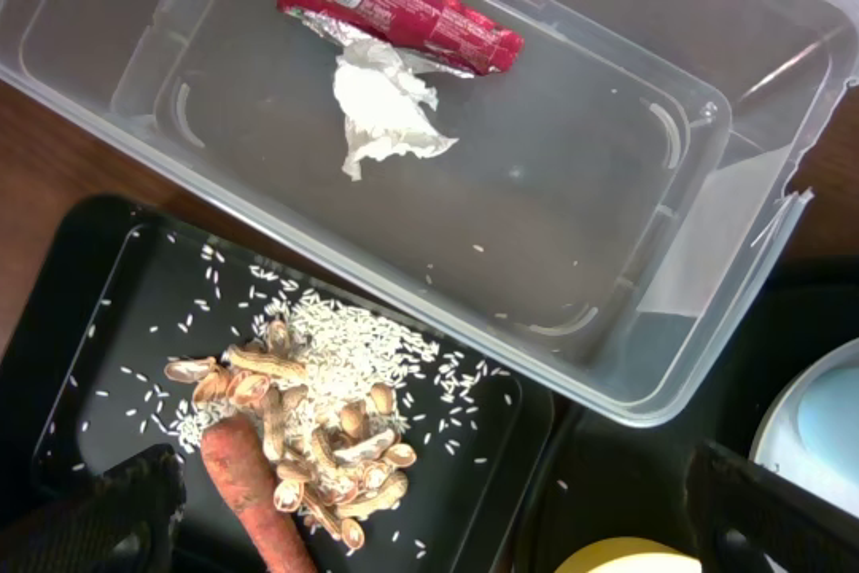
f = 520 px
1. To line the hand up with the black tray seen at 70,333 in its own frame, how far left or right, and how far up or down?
The alignment correction needed for the black tray seen at 70,333 in gripper coordinates is 21.0 centimetres left and 8.1 centimetres down.
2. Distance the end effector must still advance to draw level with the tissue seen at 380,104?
For the fingertips to be even with the tissue seen at 380,104, the arm must advance 20.4 centimetres.
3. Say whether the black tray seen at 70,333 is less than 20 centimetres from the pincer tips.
no
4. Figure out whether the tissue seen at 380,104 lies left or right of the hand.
Horizontally, the tissue seen at 380,104 is offset from the gripper to the left.
